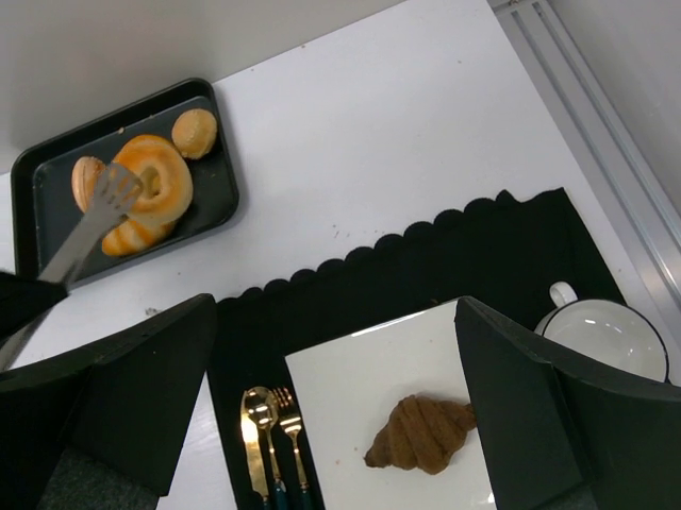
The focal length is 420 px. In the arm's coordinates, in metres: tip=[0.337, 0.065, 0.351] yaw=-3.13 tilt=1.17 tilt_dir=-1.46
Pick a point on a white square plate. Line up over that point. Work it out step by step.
White square plate: at (351, 379)
Spot straight below the gripper: (416, 353)
Gap right in the image ≈ -0.071 m
Gap up in the image ≈ -0.028 m
Image right, in the arm's axes = (cos(yaw), sin(yaw)) = (cos(-3.13), sin(-3.13)) = (-1.000, -0.012)
Image up, in the arm's axes = (-sin(yaw), cos(yaw)) = (0.012, -1.000)
Move = gap right × image right + gap up × image up = -0.071 × (-1.000, -0.012) + (-0.028) × (0.012, -1.000) = (0.071, 0.029) m
Target = tip + move = (0.337, 0.065) + (0.071, 0.029) = (0.408, 0.094) m
Length of the move = √(0.071² + 0.029²) = 0.077 m
Lined up to begin with (within 0.02 m)? 0.077 ≥ 0.02, so no
